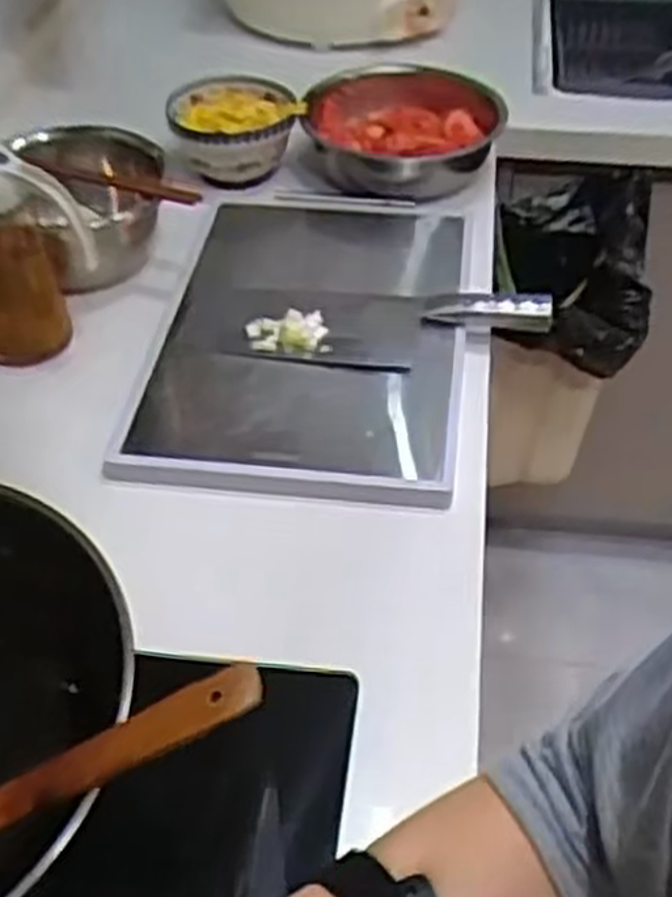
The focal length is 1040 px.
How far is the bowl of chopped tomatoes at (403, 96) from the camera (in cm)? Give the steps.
Edges: (299, 120), (496, 140)
Real span ~ 21.3 cm
Span in pixels = sqrt((496 - 299)**2 + (140 - 120)**2) = 198 px
Depth = focal length * real span / span in pixels = 1040 * 21.3 / 198 = 111.9 cm
